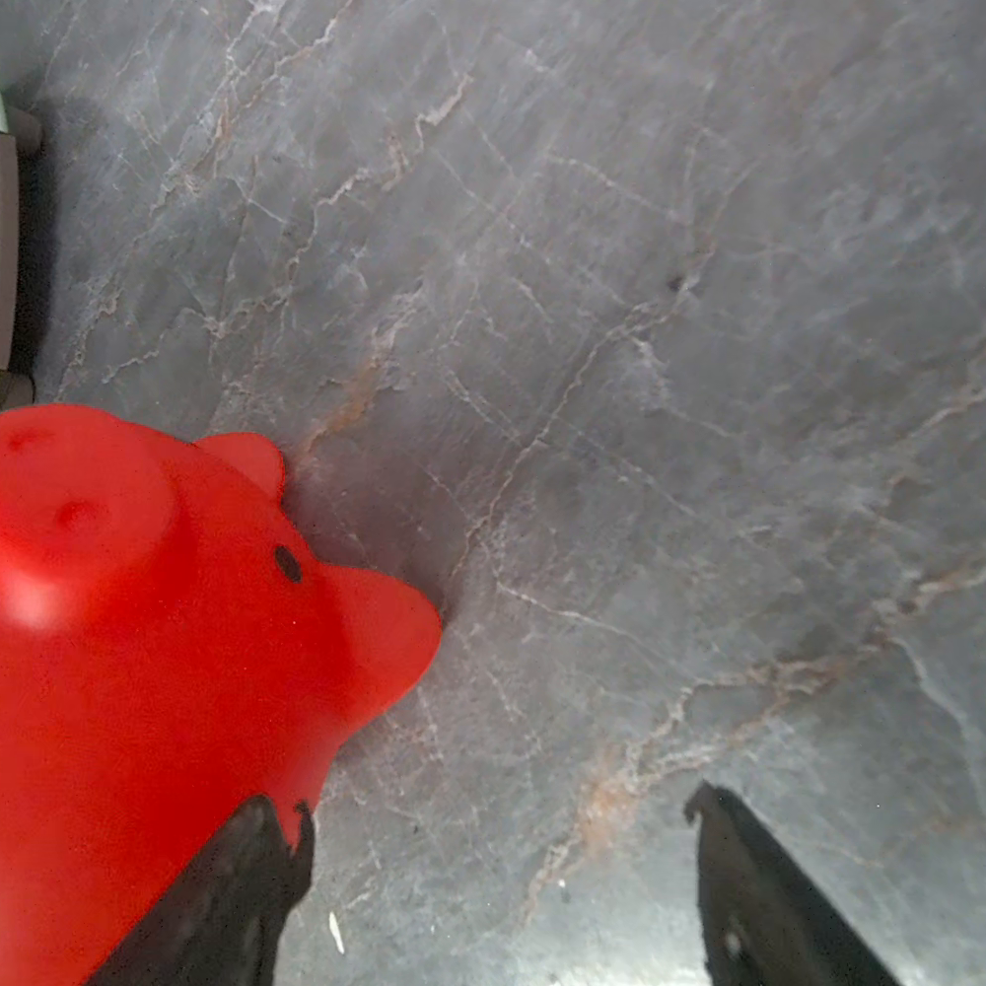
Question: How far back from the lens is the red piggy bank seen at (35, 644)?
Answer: Approximately 8.7 cm

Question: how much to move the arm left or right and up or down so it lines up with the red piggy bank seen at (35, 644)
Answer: 6.0 cm left, then 2.7 cm up

